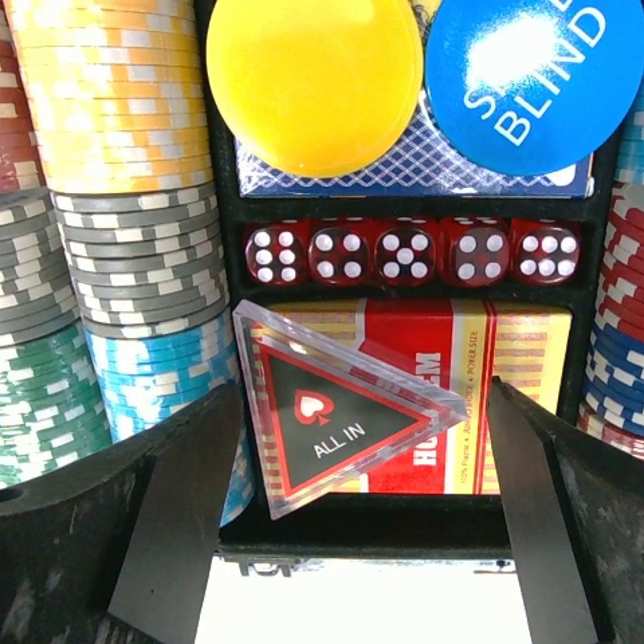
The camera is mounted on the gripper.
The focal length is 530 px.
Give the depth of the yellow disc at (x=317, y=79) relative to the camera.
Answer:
12.2 cm
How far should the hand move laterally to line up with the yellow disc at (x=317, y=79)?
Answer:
left 0.9 cm
